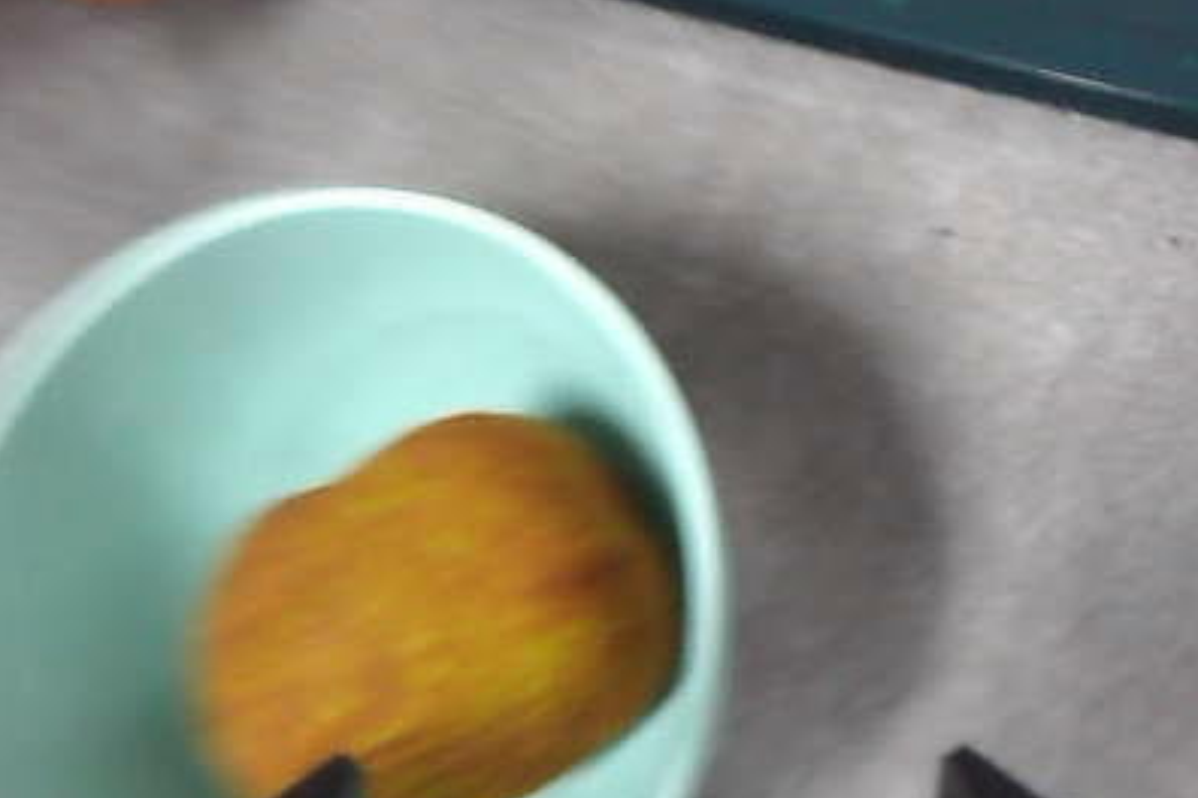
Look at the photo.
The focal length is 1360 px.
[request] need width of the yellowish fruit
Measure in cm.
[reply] 7.0 cm.
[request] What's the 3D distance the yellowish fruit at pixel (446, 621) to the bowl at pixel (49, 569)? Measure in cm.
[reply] 6.8 cm.
